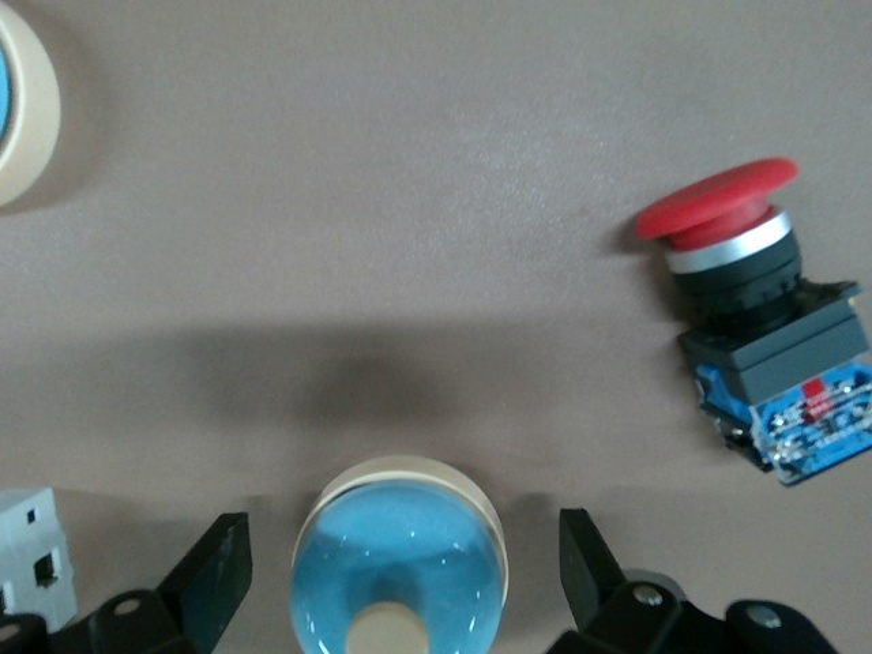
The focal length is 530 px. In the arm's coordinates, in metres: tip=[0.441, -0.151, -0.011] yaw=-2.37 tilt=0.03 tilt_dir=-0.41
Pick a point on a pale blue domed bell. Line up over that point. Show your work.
Pale blue domed bell: pixel (397, 562)
Spot straight below the gripper: (404, 521)
Offset right in the picture ≈ 0.000 m
Offset up in the picture ≈ 0.003 m
Picture right, in the arm's axes = (cos(yaw), sin(yaw)) = (cos(-2.37), sin(-2.37)) = (-0.717, -0.697)
Picture up, in the arm's axes = (-sin(yaw), cos(yaw)) = (0.697, -0.717)
Move = offset right × picture right + offset up × picture up = 0.000 × (-0.717, -0.697) + 0.003 × (0.697, -0.717) = (0.002, -0.002) m
Goal = tip + move = (0.441, -0.151) + (0.002, -0.002) = (0.443, -0.153) m
Length of the move = √(0.002² + (-0.002)²) = 0.003 m
Lined up before the move (within 0.02 m)? 0.003 < 0.02, so yes
